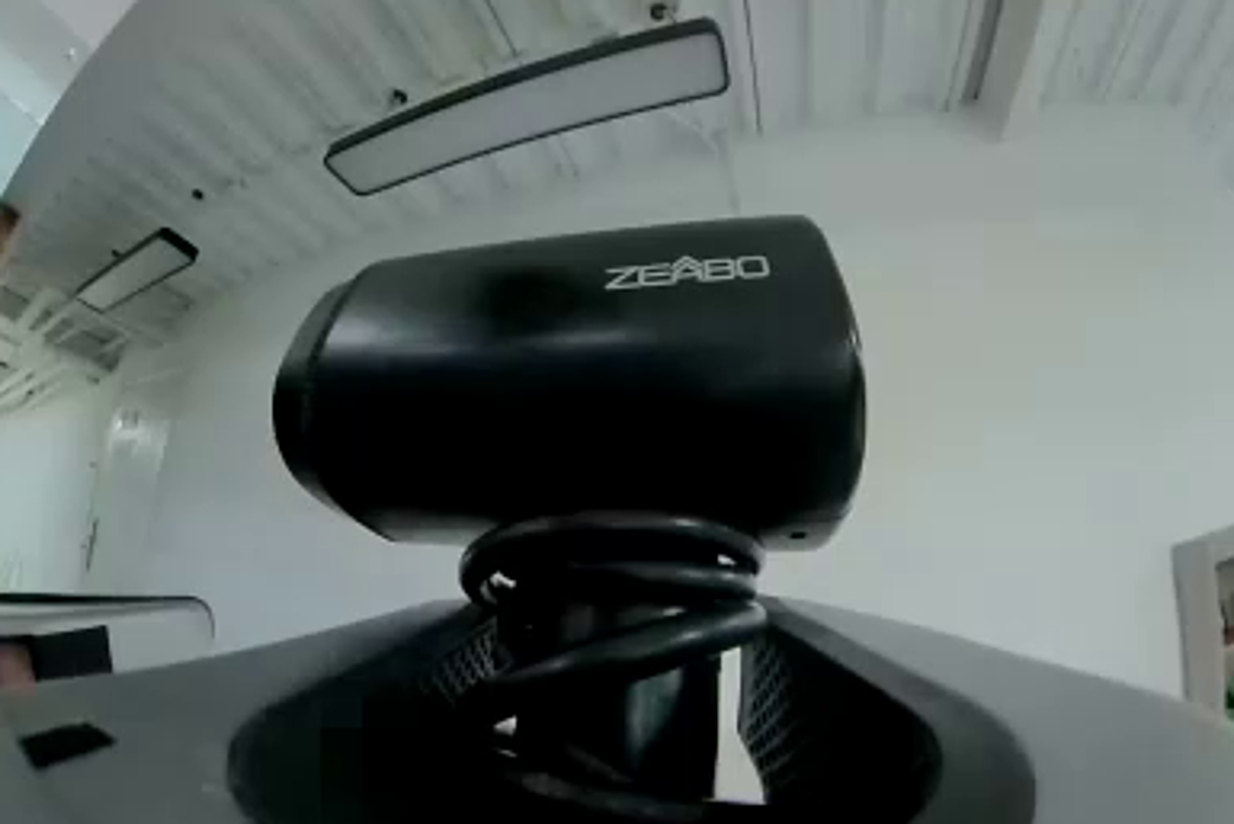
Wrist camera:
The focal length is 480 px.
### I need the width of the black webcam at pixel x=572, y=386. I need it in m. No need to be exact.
Roughly 0.06 meters.

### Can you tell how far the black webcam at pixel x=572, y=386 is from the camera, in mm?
Roughly 89 millimeters.

